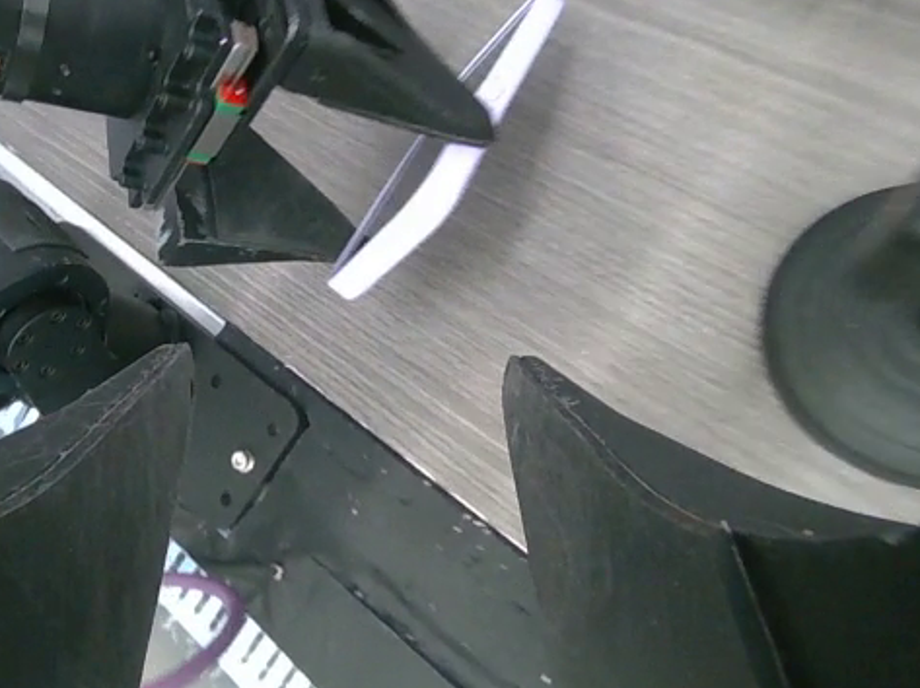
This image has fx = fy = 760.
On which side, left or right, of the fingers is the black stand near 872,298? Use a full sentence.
In this image, the black stand near 872,298 sits on the gripper's right.
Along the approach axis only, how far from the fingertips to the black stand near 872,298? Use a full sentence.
In the pointing direction, the distance still to close between the jaws and the black stand near 872,298 is 3.5in.
